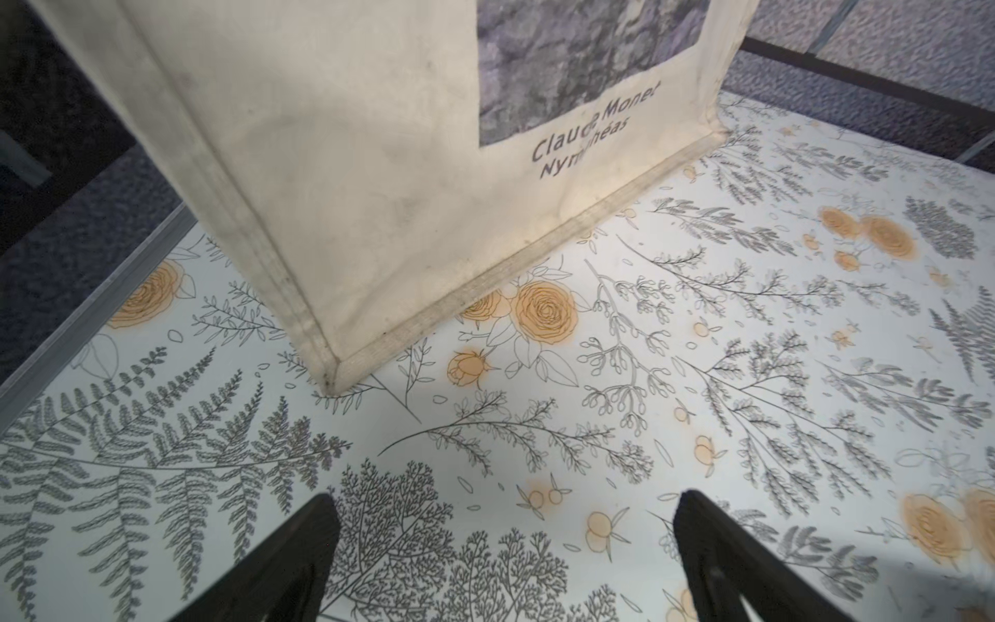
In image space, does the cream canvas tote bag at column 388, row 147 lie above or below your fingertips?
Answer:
Above
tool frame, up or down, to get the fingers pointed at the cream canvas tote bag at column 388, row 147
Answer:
Up
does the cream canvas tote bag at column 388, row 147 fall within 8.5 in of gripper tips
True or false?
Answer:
True
